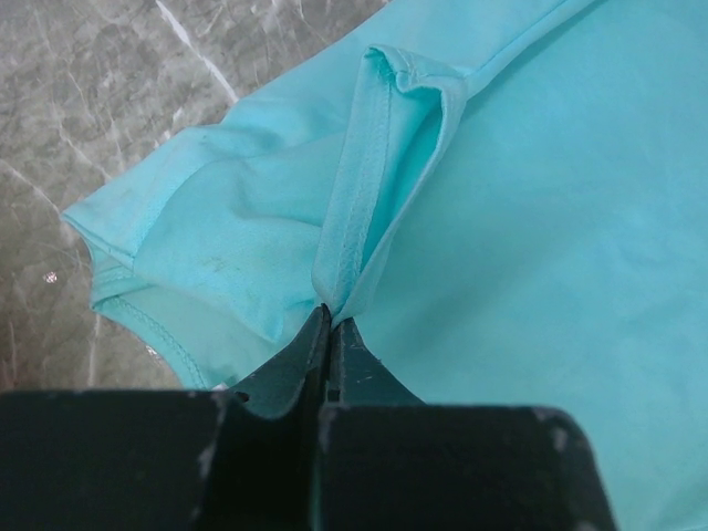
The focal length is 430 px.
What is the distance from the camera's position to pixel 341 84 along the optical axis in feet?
0.812

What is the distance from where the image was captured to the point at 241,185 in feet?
0.723

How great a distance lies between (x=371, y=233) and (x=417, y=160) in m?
0.053

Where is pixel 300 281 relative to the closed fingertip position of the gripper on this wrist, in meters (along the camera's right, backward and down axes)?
(-0.020, -0.066, -0.011)

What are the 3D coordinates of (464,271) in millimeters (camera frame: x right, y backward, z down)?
(67, -259, 2)

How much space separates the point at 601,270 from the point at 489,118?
11.6cm

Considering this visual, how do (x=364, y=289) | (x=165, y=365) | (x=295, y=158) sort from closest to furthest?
(x=364, y=289) < (x=295, y=158) < (x=165, y=365)

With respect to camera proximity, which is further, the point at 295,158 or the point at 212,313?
the point at 212,313

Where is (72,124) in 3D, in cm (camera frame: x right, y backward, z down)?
(-16.3, -24.9, -8.4)

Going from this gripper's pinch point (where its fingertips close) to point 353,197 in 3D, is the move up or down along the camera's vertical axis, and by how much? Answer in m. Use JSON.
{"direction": "up", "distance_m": 0.045}

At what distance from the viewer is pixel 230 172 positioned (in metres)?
0.221

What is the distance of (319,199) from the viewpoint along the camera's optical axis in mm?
229

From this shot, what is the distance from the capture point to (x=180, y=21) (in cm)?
25.4

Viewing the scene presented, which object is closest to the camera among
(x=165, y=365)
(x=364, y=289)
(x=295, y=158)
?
(x=364, y=289)

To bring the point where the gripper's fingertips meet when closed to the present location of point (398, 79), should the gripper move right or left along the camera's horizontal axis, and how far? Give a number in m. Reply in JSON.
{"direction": "right", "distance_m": 0.026}

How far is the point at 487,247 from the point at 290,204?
12.1 centimetres

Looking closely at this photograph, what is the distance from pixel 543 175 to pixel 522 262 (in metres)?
0.055

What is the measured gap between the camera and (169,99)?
253 millimetres

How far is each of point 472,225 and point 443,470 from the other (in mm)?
242

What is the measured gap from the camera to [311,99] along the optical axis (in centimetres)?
24.4

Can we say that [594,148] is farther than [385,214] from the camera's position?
Yes

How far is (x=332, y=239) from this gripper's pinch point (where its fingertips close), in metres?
0.030

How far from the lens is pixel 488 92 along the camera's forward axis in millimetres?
260

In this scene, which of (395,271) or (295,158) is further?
(395,271)

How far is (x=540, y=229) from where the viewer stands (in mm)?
263

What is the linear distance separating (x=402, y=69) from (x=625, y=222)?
177mm

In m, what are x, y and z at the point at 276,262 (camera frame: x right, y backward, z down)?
(-0.038, -0.213, -0.003)
